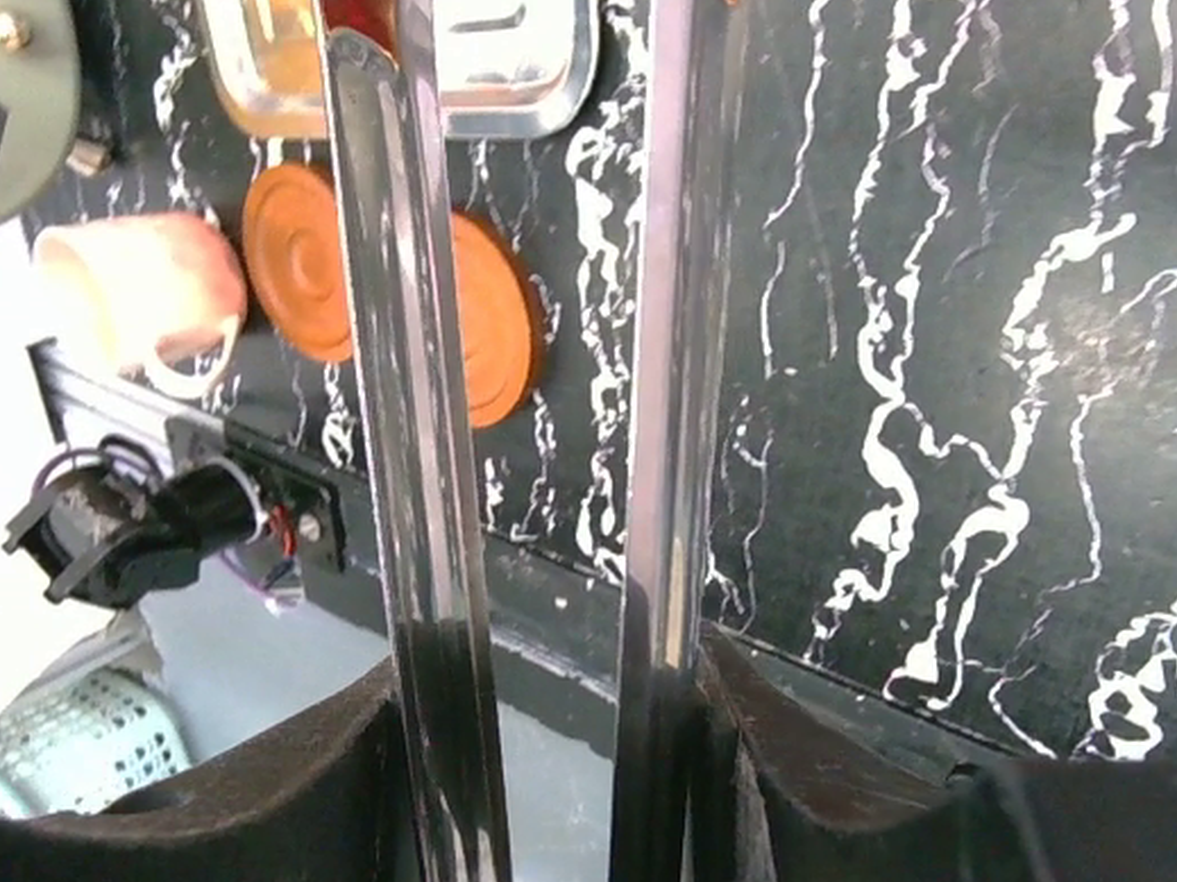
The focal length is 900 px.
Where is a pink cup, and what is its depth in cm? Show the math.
Pixel: (144, 291)
Opposite edges: (56, 317), (246, 299)
Apparent size = sqrt((246 - 56)^2 + (317 - 299)^2) = 191 px
True size ≈ 10.8 cm
Depth = focal length * true size / apparent size = 900 * 10.8 / 191 = 50.9 cm
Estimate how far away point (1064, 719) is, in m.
0.345
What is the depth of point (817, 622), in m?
0.398
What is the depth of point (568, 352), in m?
0.421
